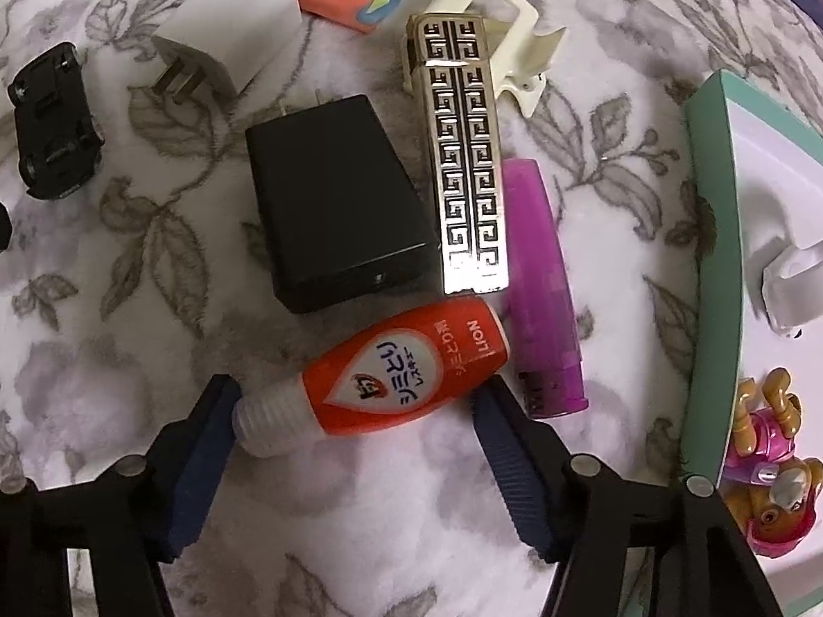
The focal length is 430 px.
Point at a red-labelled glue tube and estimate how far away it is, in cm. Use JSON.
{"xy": [426, 357], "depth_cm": 9.9}
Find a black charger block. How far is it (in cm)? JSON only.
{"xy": [341, 210], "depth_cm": 10.3}
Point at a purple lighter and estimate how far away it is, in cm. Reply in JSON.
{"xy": [541, 310], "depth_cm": 11.5}
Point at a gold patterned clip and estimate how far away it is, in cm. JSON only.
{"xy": [445, 47], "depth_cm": 10.1}
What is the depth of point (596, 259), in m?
0.126
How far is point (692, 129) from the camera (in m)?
0.132
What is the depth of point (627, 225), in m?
0.128
